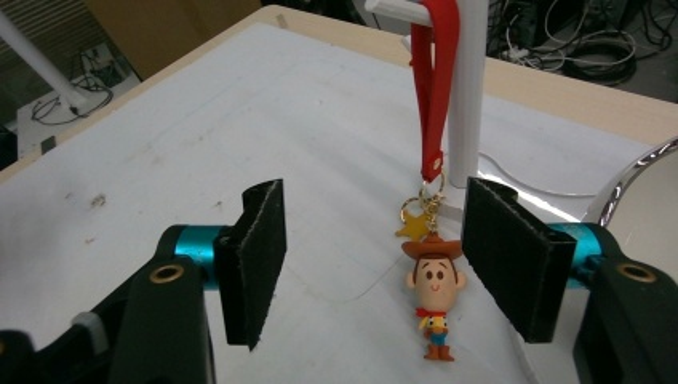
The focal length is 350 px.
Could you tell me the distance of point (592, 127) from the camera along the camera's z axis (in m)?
0.291

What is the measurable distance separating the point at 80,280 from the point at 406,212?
0.950 feet

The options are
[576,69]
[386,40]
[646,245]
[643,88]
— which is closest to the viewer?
[646,245]

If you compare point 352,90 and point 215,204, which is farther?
point 352,90

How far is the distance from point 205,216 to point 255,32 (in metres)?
0.359

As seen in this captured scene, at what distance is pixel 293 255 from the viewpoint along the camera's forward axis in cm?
26.6

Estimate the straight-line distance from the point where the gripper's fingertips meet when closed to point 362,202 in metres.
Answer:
0.169

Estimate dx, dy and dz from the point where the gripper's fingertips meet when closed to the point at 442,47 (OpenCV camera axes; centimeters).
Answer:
(4.0, -7.4, 5.0)

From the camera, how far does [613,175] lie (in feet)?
0.795

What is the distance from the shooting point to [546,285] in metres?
0.071

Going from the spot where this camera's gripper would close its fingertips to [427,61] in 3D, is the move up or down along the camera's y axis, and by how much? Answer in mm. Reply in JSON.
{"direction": "up", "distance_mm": 71}

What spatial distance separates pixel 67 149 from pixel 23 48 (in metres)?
1.703

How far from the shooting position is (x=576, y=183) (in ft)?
0.804

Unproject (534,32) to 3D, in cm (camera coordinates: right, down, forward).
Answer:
(75.1, -60.7, 131.9)

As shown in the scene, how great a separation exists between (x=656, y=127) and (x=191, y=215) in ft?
1.318

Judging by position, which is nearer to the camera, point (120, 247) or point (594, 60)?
point (120, 247)

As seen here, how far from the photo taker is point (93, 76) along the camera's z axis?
1.846 m

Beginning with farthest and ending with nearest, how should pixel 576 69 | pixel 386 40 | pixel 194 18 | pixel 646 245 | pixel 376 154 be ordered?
pixel 194 18
pixel 576 69
pixel 386 40
pixel 376 154
pixel 646 245

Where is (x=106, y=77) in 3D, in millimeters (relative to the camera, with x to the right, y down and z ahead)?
(-1249, -613, 1856)

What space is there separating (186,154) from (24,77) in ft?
7.659

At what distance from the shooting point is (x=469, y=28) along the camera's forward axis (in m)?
0.166

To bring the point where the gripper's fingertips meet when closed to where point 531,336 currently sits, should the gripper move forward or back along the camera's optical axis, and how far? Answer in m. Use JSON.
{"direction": "back", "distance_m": 0.038}

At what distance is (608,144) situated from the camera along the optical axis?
0.851 ft

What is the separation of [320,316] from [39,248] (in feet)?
1.027

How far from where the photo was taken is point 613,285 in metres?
0.062

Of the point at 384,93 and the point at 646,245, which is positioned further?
the point at 384,93

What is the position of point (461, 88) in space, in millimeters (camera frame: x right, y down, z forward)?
(68, -57, 193)
